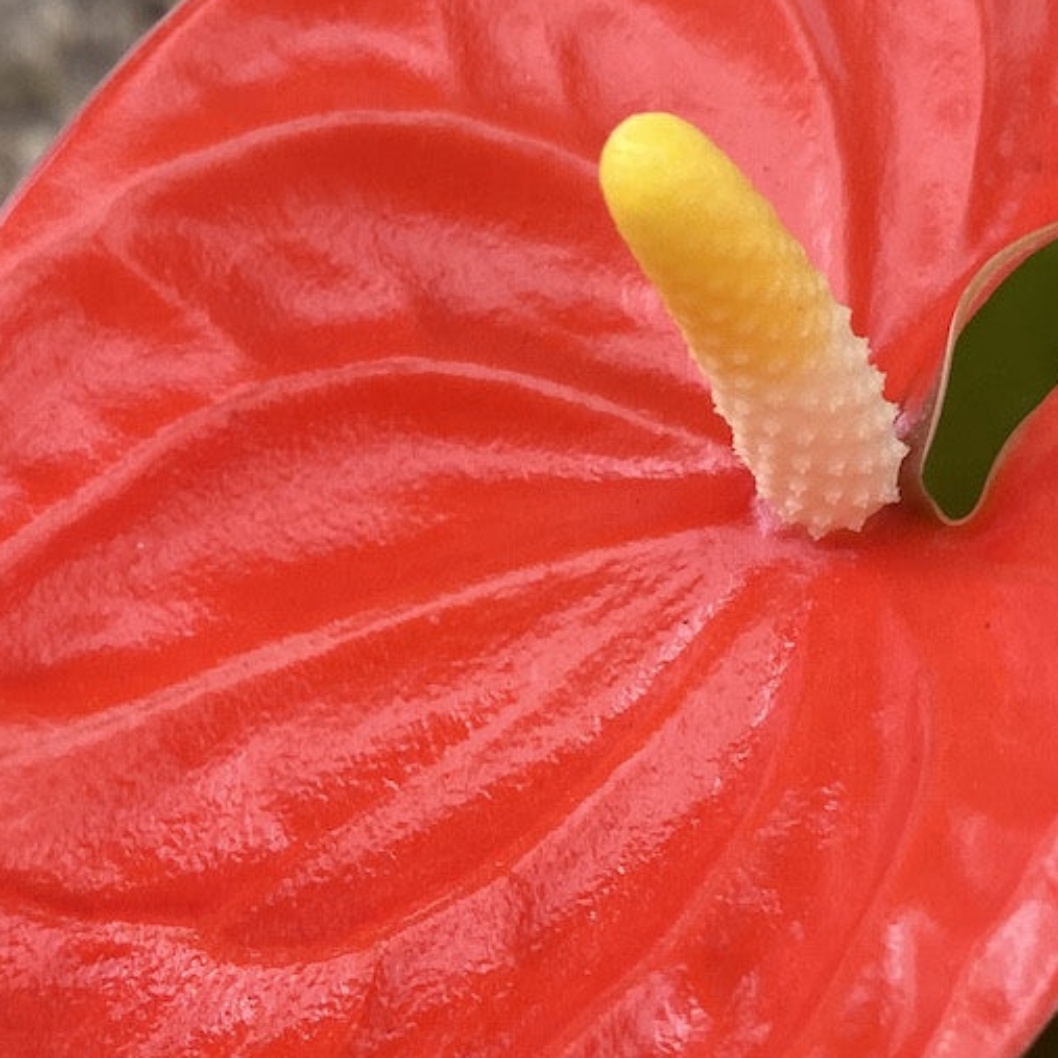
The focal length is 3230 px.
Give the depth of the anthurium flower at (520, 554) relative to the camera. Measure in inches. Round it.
9in
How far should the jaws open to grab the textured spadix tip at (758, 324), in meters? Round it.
0.01m
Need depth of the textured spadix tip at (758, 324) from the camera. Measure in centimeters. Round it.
21cm
